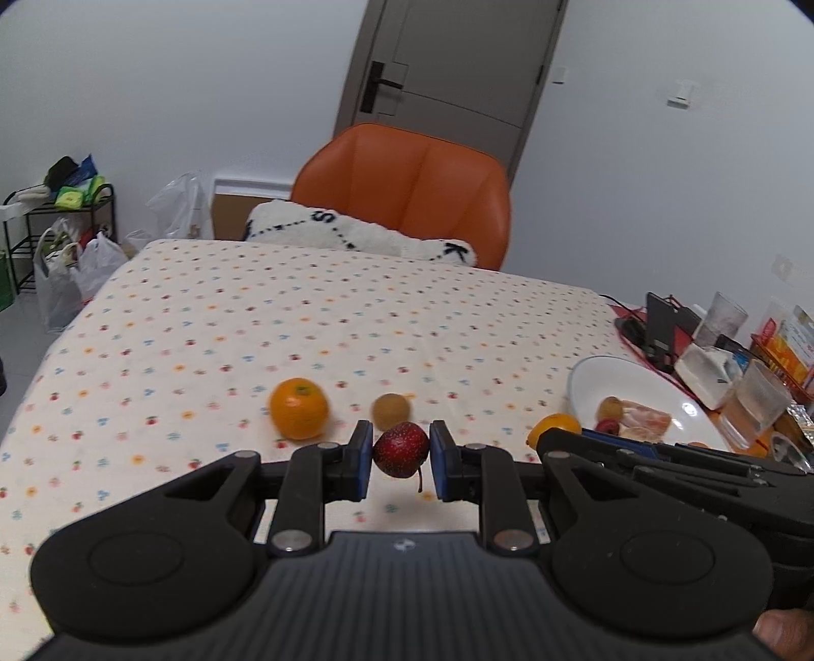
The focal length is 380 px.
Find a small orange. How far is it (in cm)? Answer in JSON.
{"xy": [298, 402], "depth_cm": 21.5}
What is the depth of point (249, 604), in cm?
4.2
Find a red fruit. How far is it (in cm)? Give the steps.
Pixel: (402, 448)
Edge pixels: (385, 473), (418, 426)
Size in pixels = sqrt((418 - 385)^2 + (473 - 426)^2) = 57 px
Actual size ≈ 2.3 cm
Depth = focal length * actual size / size in pixels = 380 * 2.3 / 57 = 15.3 cm
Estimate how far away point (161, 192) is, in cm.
114.5
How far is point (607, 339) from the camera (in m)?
0.477
